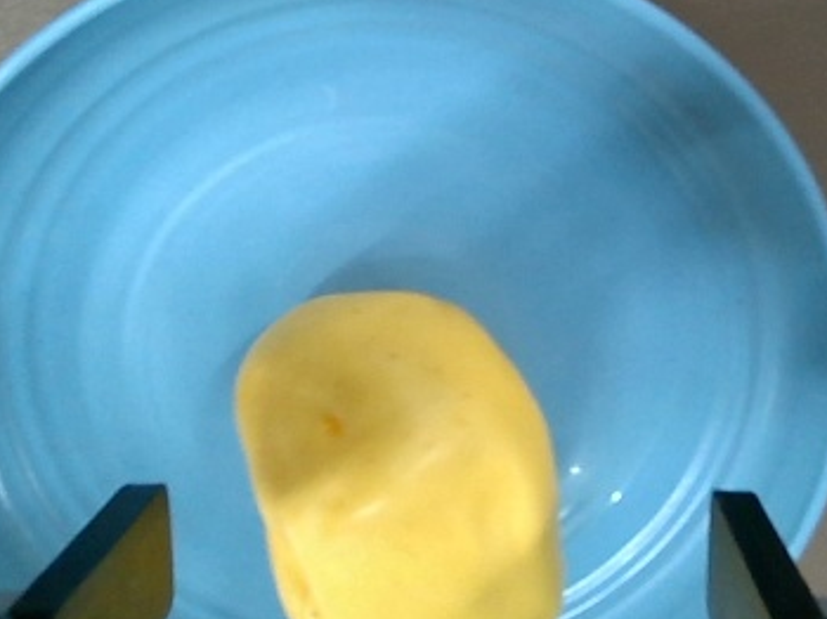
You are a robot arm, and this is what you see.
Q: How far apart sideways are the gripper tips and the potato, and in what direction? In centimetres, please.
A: left 0.9
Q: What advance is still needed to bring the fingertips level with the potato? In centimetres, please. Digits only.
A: 0.9
